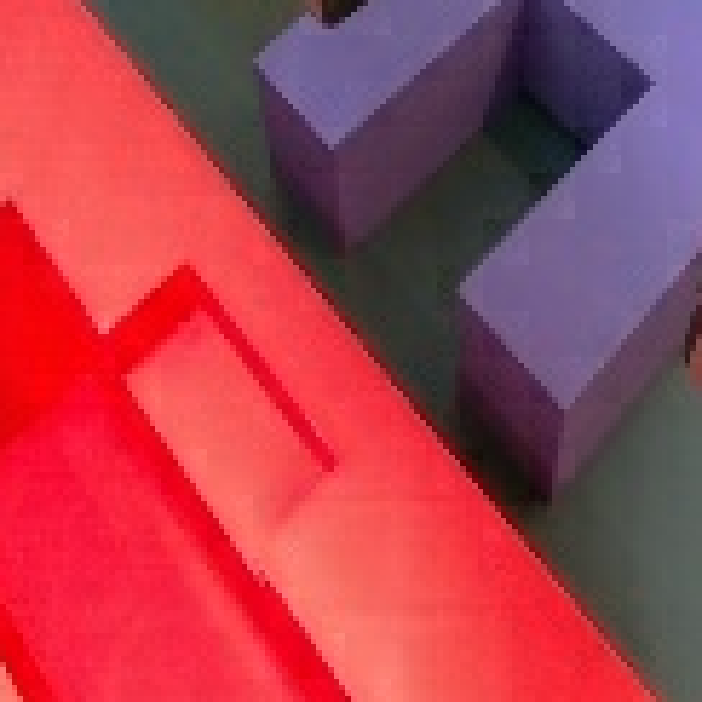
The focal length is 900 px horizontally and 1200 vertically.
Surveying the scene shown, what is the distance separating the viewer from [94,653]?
0.181 metres

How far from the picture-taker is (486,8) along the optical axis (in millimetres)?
216

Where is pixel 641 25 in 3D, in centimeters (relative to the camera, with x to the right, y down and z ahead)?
(7.0, -5.9, 20.9)

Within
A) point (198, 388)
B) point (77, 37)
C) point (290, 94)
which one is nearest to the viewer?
point (198, 388)

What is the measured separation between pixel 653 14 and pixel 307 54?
84mm

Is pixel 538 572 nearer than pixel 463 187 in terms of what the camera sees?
Yes

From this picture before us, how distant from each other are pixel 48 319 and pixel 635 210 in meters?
0.122

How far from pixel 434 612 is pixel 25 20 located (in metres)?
0.125

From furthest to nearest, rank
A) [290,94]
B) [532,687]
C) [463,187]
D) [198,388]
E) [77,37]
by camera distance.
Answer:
1. [463,187]
2. [290,94]
3. [77,37]
4. [198,388]
5. [532,687]

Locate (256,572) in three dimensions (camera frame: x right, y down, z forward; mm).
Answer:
(-14, 26, 146)

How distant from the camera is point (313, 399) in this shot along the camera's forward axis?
147mm

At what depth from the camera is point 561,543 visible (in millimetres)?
189

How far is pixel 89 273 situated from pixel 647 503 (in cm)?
11.8

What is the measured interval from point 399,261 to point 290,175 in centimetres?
3.3

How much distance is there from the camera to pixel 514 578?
13.1 cm

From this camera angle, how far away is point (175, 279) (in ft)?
0.529

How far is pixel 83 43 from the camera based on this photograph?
0.609 feet

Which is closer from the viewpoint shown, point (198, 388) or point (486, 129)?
point (198, 388)

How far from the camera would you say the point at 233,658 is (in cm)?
17.8

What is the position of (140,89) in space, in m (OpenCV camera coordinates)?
(-0.040, -0.038, 0.179)

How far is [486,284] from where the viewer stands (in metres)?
0.182

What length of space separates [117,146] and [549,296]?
0.281ft

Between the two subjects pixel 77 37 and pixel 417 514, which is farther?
pixel 77 37
